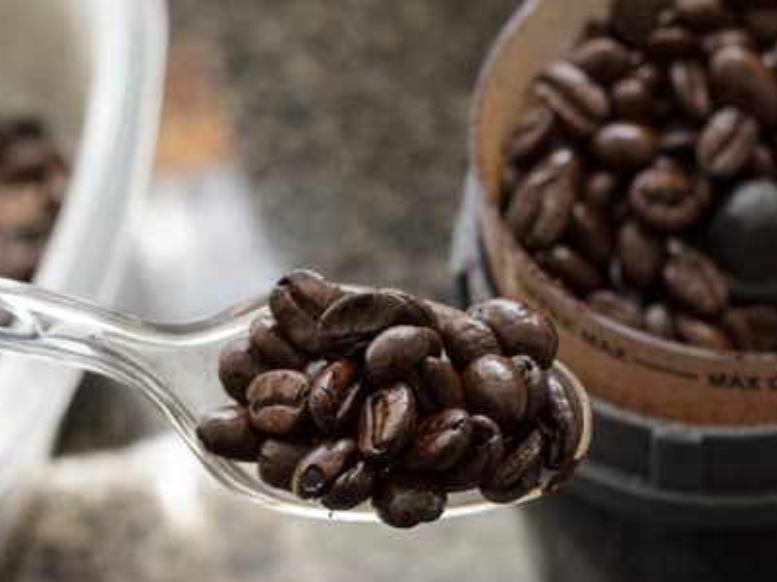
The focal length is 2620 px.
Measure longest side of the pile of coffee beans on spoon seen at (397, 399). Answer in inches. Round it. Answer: 2 in
